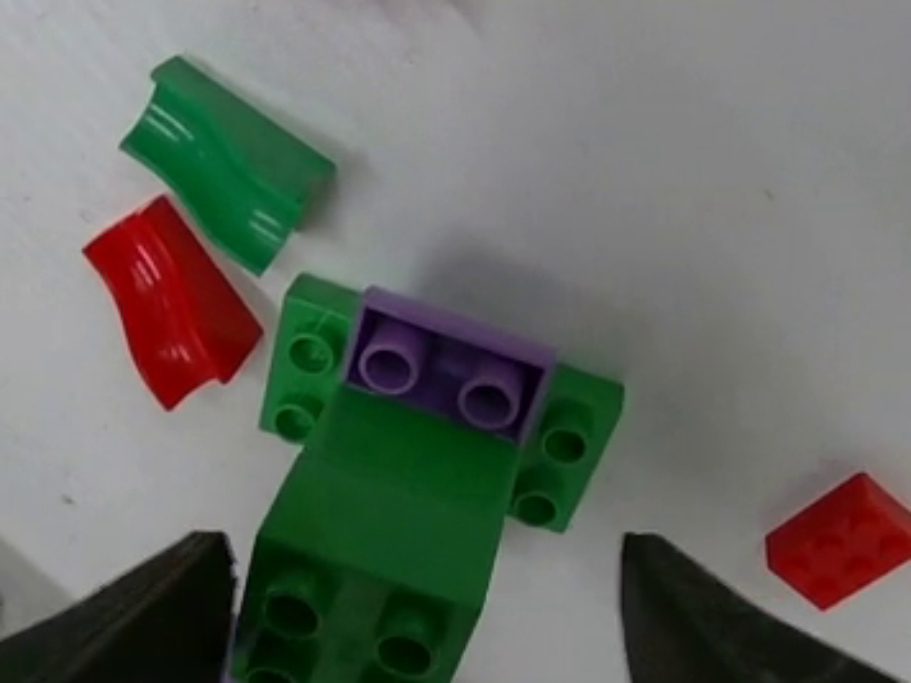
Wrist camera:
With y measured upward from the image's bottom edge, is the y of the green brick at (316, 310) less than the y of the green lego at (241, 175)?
Yes.
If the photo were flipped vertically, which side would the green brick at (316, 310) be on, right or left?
Left.
